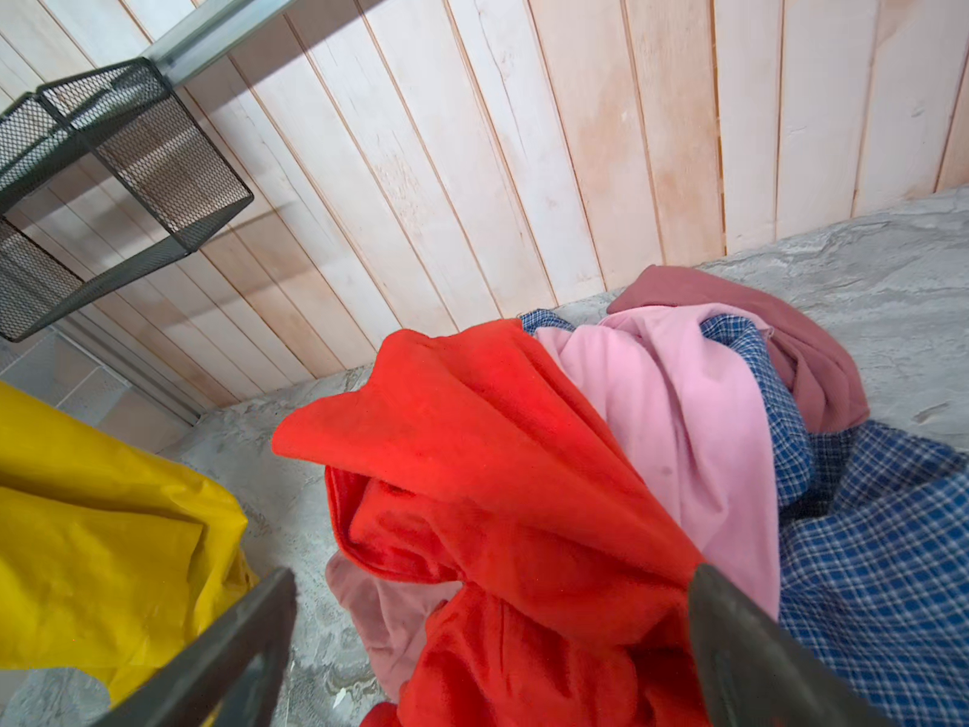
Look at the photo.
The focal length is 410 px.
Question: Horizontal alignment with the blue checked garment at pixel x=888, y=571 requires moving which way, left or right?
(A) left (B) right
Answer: (B)

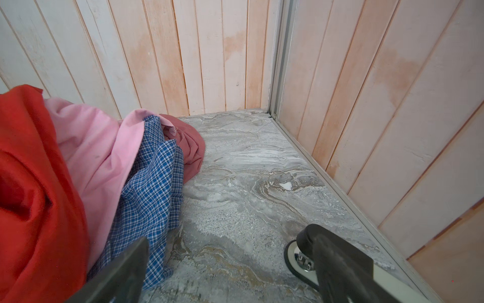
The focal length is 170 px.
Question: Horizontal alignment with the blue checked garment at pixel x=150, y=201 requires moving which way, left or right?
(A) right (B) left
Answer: (B)

